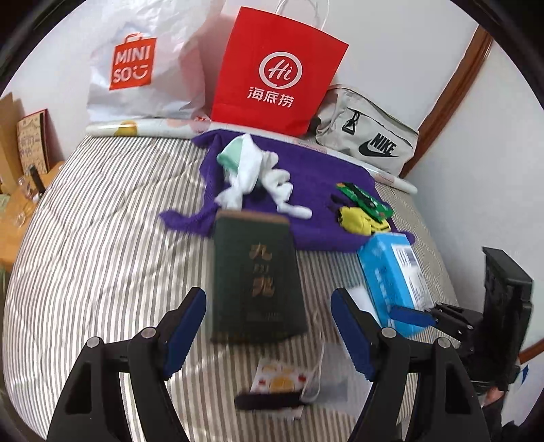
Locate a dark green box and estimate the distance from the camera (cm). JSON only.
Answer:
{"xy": [255, 282], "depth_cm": 16.5}

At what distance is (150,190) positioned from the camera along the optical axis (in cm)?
25.4

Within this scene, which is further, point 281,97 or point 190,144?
point 281,97

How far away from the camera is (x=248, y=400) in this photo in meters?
0.149

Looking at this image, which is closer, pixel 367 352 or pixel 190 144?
pixel 367 352

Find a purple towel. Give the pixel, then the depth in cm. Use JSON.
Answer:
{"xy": [306, 170], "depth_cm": 38.9}

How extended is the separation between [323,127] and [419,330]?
475mm

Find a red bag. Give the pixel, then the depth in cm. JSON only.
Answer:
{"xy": [275, 68], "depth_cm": 30.7}

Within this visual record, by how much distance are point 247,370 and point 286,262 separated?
11.5cm

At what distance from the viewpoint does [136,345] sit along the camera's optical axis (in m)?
0.060

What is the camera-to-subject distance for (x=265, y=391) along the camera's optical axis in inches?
6.42

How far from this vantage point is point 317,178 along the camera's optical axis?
0.390 m

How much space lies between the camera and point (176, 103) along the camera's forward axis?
29.8 centimetres

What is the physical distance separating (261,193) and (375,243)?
18.4 cm

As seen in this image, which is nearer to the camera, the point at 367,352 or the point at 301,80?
the point at 367,352

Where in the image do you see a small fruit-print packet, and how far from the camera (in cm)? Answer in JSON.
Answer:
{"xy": [282, 381], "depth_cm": 17.5}

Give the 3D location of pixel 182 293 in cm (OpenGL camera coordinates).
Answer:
(-9.0, -6.0, -19.9)

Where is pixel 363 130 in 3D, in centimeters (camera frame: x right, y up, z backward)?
(23.0, 25.8, -42.4)

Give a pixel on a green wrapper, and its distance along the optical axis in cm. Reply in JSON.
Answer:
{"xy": [363, 199], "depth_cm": 36.4}

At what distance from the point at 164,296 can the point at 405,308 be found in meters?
0.268

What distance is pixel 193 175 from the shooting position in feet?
0.970

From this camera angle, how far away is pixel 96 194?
219 millimetres
